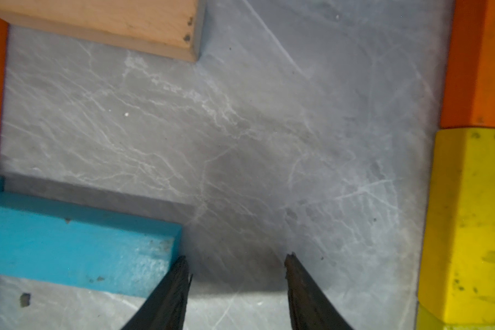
fingers to the plain tan plank near (156,26) forward along the approach axis (mm): 29
TCP centering move for the plain tan plank near (156,26) (mm): left 34, up 100
sideways move to the yellow plank near (453,291) (mm): right 105
fingertip move to the teal-blue wooden plank near (46,239) (mm): left 85, up 22, back 5
